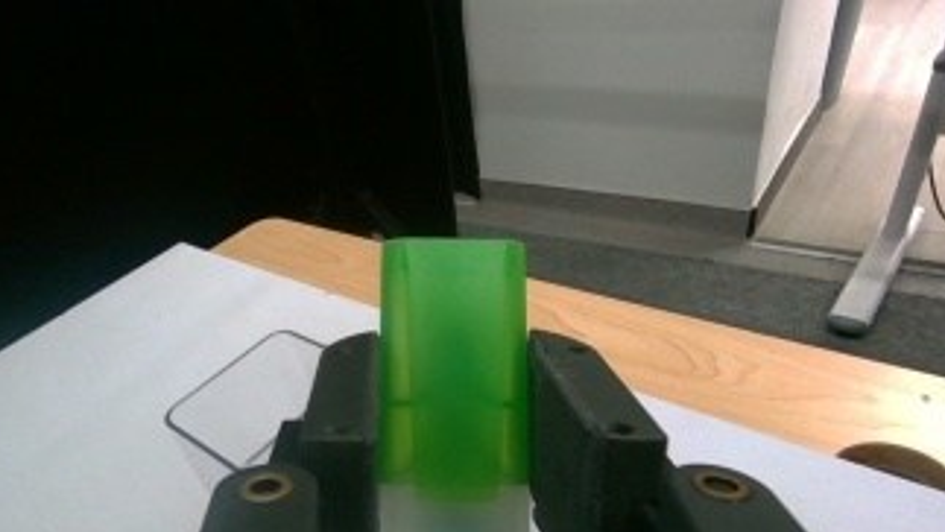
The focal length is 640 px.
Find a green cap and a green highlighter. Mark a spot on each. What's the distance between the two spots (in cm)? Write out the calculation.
Green cap: at (434, 407), depth ~ 9.2 cm
Green highlighter: at (454, 498), depth ~ 8.9 cm
Offset across the image ~ 1.3 cm
Depth offset = 9.2 - 8.9 = 0.3 cm
Straight-line distance = sqrt(offset across the image**2 + depth offset**2) = sqrt(1.3**2 + 0.3**2) = 1.3 cm
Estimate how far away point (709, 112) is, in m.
1.461
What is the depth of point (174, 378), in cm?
42.0
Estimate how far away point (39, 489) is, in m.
0.357
